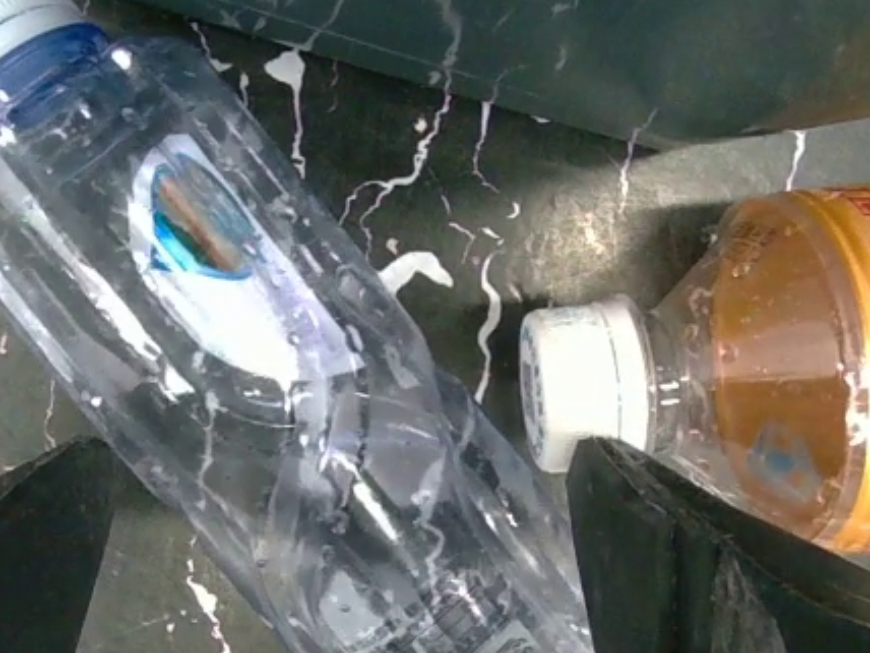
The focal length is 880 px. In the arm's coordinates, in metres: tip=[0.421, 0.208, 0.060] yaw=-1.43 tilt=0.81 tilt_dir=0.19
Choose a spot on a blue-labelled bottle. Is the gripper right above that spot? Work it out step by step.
Blue-labelled bottle: at (210, 316)
Where the gripper would land: (338, 452)
Offset right in the image ≈ -0.020 m
Offset up in the image ≈ 0.023 m
Image right, in the arm's axes = (cos(yaw), sin(yaw)) = (cos(-1.43), sin(-1.43)) = (0.140, -0.990)
Image up, in the arm's axes = (-sin(yaw), cos(yaw)) = (0.990, 0.140)
Move = offset right × image right + offset up × image up = -0.020 × (0.140, -0.990) + 0.023 × (0.990, 0.140) = (0.020, 0.023) m
Target = tip + move = (0.421, 0.208) + (0.020, 0.023) = (0.441, 0.231) m
Distance to move = √(0.020² + 0.023²) = 0.030 m
Lined up (within 0.02 m)? 0.030 ≥ 0.02, so no
